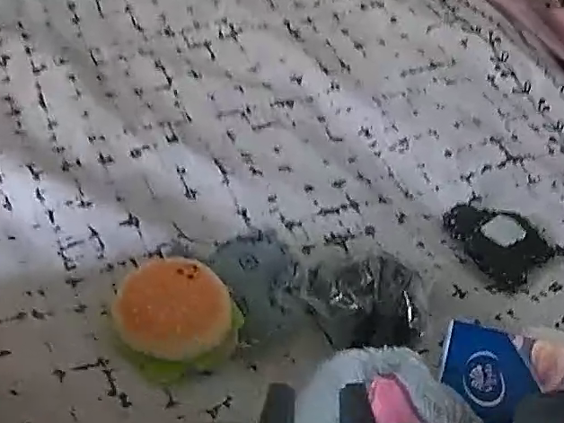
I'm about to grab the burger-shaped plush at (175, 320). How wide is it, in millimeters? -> 52 mm
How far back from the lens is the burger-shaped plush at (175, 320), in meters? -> 0.285 m
